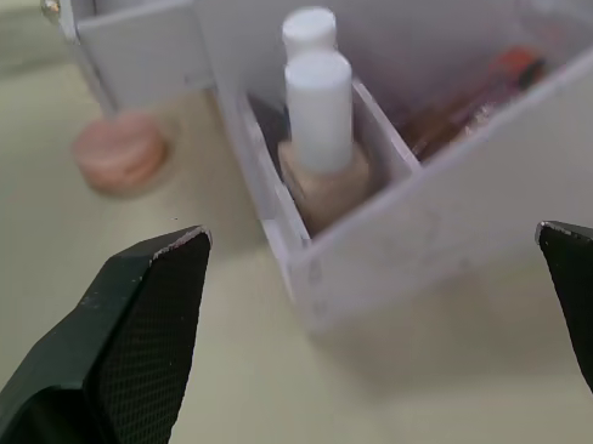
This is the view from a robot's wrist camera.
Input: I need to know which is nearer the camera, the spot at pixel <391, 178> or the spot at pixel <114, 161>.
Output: spot at pixel <391, 178>
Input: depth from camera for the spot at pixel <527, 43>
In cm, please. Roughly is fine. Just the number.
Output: 25
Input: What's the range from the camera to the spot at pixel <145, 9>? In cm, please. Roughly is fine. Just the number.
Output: 21
